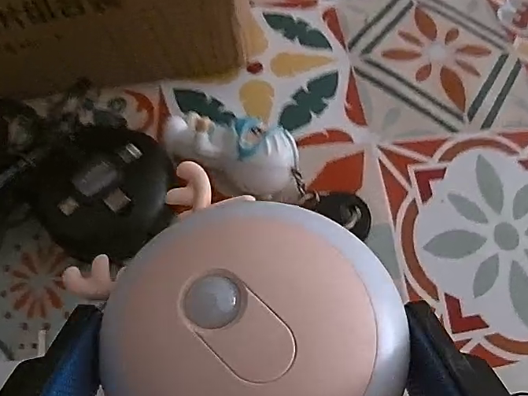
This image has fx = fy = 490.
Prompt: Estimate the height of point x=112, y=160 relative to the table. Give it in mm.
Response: roughly 26 mm

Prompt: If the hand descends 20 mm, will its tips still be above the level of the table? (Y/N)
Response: Y

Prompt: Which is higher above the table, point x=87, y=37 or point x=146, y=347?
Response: point x=146, y=347

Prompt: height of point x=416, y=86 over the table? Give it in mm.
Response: roughly 0 mm

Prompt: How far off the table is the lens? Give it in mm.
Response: roughly 162 mm

